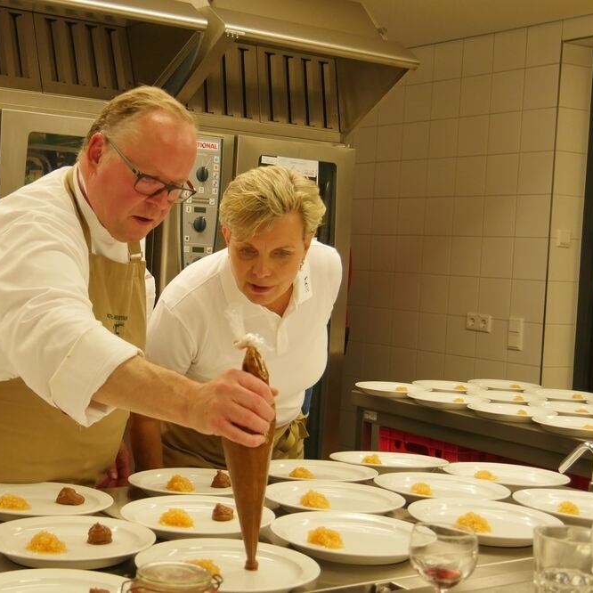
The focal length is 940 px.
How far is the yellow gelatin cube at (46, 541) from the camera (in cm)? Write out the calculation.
Edges: (26, 545), (66, 547)
Actual size ≈ 6.6 cm
Size in the image = √((66 - 26)² + (547 - 545)²) = 40 px
Distance from the camera = focal length · actual size / size in the image = 940 · 6.6 / 40 = 155.1 cm
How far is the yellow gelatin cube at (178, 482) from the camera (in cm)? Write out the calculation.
Edges: (166, 483), (194, 487)
Actual size ≈ 6.1 cm
Size in the image = √((194 - 166)² + (487 - 483)²) = 28 px
Distance from the camera = focal length · actual size / size in the image = 940 · 6.1 / 28 = 204.8 cm
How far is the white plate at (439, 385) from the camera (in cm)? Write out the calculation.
Edges: (412, 384), (474, 388)
Actual size ≈ 25.7 cm
Size in the image = √((474 - 412)² + (388 - 384)²) = 62 px
Distance from the camera = focal length · actual size / size in the image = 940 · 25.7 / 62 = 389.6 cm
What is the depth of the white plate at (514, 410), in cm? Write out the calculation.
Edges: (467, 406), (551, 413)
Actual size ≈ 29.5 cm
Size in the image = √((551 - 467)² + (413 - 406)²) = 84 px
Distance from the camera = focal length · actual size / size in the image = 940 · 29.5 / 84 = 330.1 cm
